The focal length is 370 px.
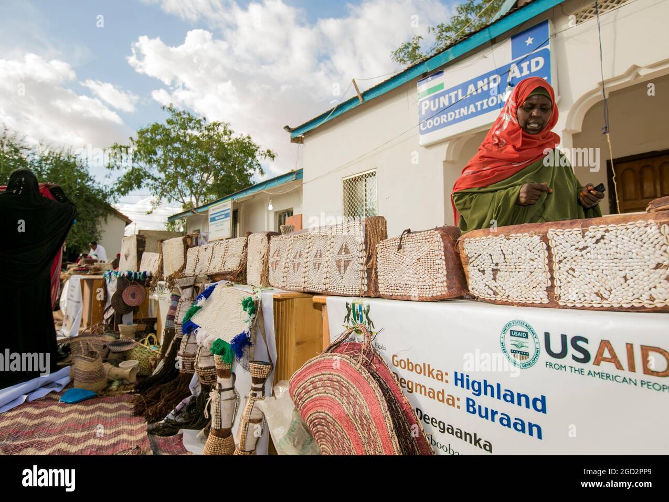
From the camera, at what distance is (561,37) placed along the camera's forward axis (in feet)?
14.3

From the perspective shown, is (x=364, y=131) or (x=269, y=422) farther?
(x=364, y=131)

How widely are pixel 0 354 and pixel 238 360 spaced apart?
10.8 feet

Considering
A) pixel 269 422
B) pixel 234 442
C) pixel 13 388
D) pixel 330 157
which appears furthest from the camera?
pixel 330 157

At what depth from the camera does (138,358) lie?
4732 mm

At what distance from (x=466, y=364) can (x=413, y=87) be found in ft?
19.4

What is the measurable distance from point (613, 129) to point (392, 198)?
3.38 meters

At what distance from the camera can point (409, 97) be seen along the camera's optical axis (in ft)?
20.8

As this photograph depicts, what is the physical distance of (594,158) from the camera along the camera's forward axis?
17.9ft

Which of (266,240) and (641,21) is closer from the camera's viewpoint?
(266,240)

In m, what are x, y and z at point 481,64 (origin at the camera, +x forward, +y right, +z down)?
(5.11, 2.05, -2.60)

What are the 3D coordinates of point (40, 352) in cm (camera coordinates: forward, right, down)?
(433, -345, 118)

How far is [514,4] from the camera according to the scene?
505 centimetres

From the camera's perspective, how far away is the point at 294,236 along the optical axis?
105 inches

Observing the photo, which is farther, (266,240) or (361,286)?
(266,240)

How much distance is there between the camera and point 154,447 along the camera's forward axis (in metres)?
2.76

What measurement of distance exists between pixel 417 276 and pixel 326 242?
82cm

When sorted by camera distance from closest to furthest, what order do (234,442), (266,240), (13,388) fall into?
1. (234,442)
2. (266,240)
3. (13,388)

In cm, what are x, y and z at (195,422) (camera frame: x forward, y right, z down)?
(301, -113, 140)

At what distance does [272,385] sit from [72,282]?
21.4ft

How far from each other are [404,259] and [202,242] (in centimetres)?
551

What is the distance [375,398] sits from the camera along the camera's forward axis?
1.51 meters

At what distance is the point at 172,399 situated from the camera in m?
3.39
